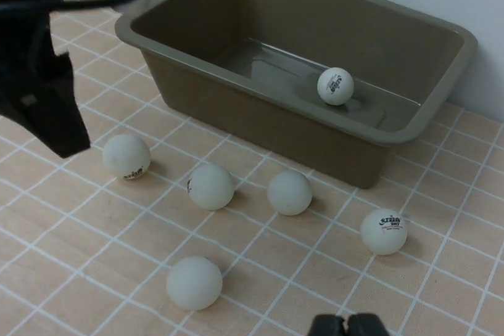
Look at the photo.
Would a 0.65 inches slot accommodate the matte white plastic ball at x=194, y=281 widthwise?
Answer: No
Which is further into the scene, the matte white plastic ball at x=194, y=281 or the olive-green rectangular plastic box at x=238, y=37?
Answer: The olive-green rectangular plastic box
